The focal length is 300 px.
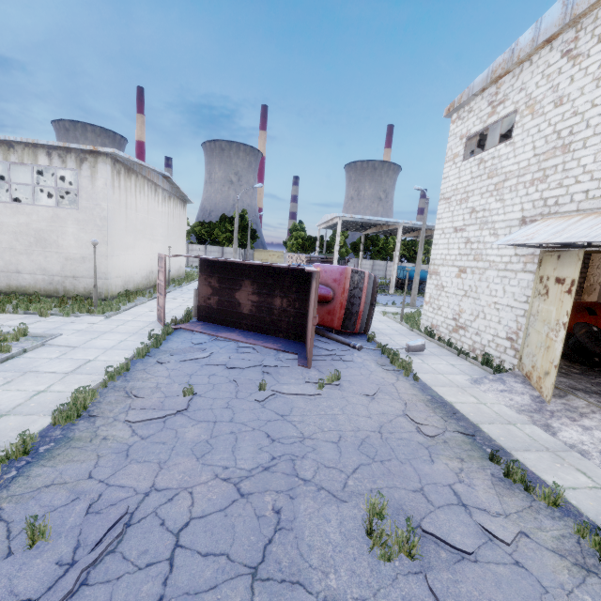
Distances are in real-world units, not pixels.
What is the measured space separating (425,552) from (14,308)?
55.7ft

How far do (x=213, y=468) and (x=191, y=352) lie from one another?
5.77 m

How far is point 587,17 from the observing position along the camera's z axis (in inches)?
339

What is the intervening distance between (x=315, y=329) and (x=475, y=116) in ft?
38.2

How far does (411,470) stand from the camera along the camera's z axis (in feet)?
17.3

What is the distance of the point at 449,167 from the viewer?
14812 millimetres

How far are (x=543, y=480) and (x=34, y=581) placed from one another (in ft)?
24.3

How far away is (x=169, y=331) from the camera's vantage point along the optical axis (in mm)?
11711

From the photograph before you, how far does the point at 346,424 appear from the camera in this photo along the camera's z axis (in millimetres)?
6566

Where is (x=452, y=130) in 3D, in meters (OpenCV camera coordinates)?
(7.46, -8.34, 14.79)

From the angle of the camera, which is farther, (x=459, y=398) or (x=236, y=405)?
(x=459, y=398)

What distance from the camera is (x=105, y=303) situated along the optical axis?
15156 mm

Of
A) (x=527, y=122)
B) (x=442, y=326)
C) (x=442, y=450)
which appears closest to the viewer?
(x=442, y=450)

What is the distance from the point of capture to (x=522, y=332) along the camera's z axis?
10031 millimetres

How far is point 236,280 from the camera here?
42.5ft

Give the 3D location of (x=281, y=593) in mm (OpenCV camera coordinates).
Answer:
(-205, 3128, 3203)

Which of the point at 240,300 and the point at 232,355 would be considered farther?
the point at 240,300

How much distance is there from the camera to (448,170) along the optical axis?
14.9 m

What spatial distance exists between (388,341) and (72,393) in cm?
1157

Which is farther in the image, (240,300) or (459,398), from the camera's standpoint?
(240,300)

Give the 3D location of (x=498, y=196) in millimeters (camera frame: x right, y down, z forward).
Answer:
(7575, -3976, 11516)

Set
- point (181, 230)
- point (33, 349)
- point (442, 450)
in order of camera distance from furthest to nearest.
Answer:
point (181, 230) > point (33, 349) > point (442, 450)

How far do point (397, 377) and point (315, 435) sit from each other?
448 centimetres
